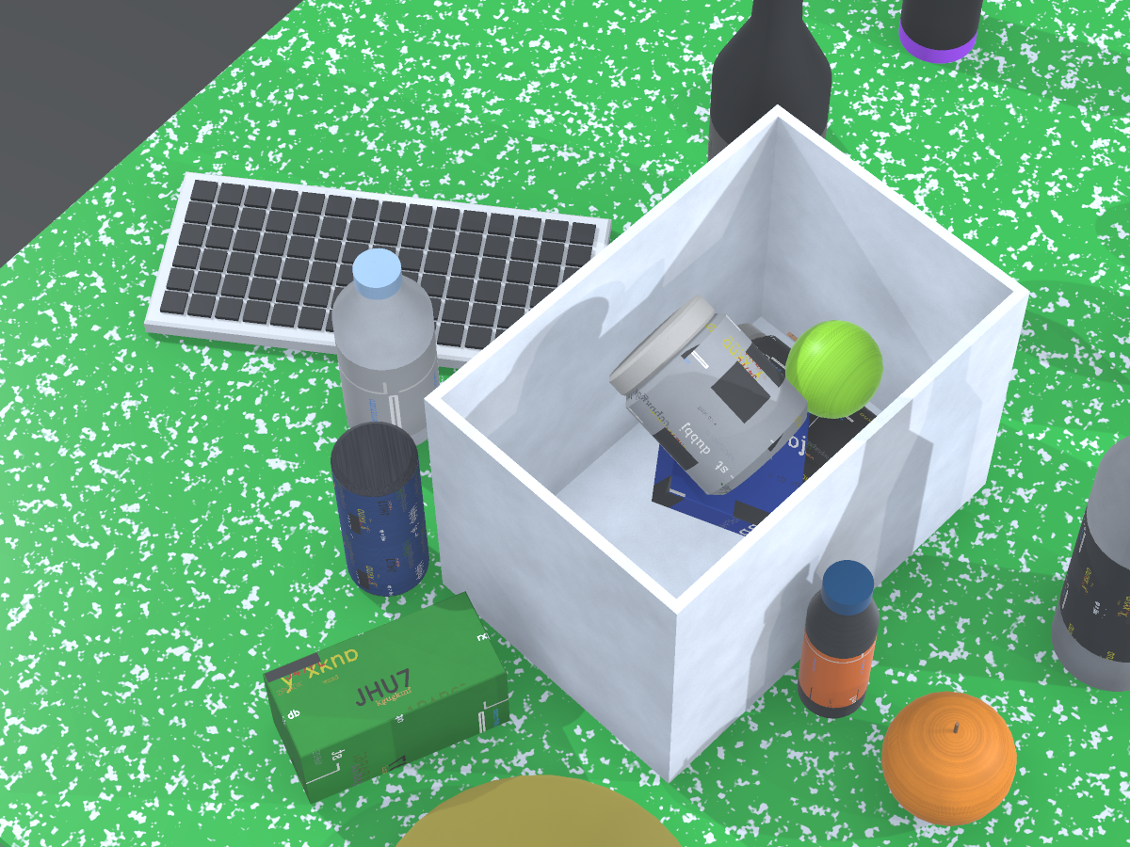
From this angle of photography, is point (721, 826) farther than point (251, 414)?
No

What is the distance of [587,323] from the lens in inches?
65.36

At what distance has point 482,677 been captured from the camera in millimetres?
1649

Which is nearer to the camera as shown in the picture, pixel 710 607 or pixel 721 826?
pixel 710 607

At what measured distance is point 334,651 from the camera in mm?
1659

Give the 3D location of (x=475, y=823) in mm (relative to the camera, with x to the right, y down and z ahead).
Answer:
(-54, 242, 1656)

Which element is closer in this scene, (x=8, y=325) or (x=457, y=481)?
(x=457, y=481)

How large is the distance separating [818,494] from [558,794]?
0.26m

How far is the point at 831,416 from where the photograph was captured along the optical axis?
1.70m

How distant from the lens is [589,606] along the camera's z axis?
1.59 metres

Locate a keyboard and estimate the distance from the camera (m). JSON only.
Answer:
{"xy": [310, 245], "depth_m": 1.883}

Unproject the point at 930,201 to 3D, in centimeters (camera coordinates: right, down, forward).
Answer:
(25.5, -15.5, 191.7)

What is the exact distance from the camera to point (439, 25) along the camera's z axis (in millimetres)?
2007

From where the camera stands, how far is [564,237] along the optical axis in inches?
74.16

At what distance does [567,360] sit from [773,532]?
0.676 ft

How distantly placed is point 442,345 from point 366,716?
308mm

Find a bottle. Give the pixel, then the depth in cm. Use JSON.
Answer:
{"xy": [385, 344], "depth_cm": 171.3}

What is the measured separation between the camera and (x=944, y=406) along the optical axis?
1625mm

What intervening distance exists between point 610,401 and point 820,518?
0.23 metres
